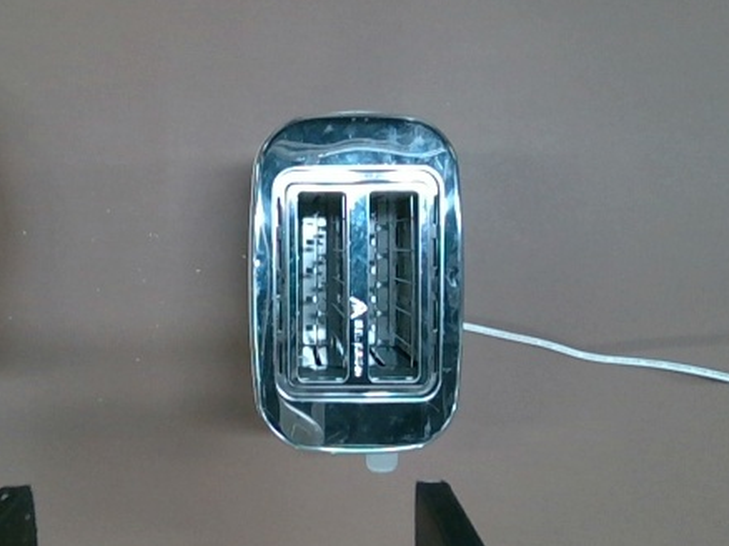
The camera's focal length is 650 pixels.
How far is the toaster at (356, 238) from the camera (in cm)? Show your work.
Real span ≈ 24.6 cm
Edges: (356, 114), (356, 451)
Span in the image = 451 - 114 = 337 px
Distance from the camera = focal length * real span / span in the image = 650 * 24.6 / 337 = 47.4 cm
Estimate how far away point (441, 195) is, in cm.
46.5
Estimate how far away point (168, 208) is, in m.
0.65
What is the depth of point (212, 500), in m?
0.66
